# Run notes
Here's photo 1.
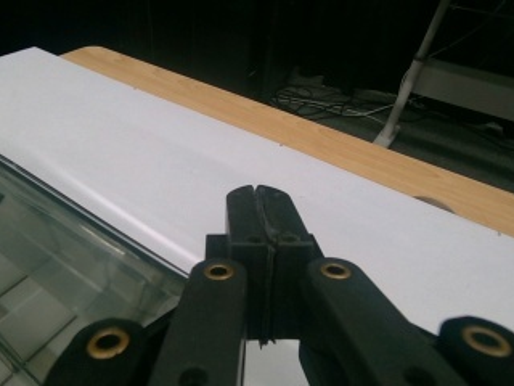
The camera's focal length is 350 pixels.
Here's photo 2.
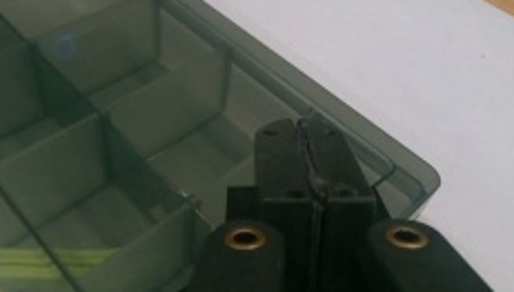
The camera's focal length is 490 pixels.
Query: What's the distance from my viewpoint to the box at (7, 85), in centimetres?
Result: 19.1 centimetres
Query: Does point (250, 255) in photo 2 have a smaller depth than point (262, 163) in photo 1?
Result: yes
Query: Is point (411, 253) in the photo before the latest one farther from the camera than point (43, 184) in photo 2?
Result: yes
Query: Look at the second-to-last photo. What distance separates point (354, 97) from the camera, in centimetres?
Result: 198.4 centimetres
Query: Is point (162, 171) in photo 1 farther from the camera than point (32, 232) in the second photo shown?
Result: yes
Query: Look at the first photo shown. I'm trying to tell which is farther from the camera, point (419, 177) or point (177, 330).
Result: point (419, 177)
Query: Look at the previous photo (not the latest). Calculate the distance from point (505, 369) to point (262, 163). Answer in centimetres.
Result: 29.0 centimetres
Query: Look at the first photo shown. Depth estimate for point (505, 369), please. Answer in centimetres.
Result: 5.2 centimetres
